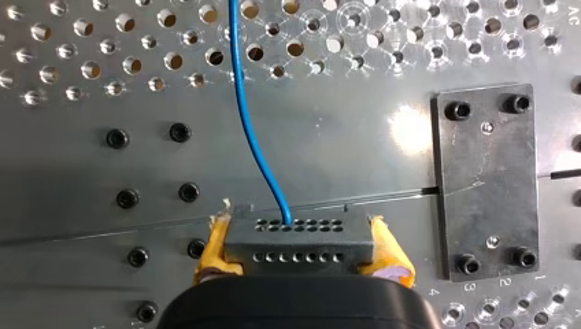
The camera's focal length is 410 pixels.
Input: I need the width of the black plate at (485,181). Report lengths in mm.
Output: 50 millimeters.
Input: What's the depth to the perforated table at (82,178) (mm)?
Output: 208 millimeters.
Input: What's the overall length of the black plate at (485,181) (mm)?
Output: 99 millimeters.
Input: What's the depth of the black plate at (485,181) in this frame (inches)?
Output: 8.4 inches.
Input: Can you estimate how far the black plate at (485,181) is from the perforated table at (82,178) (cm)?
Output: 20.5 centimeters.
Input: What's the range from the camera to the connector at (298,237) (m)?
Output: 0.113 meters.
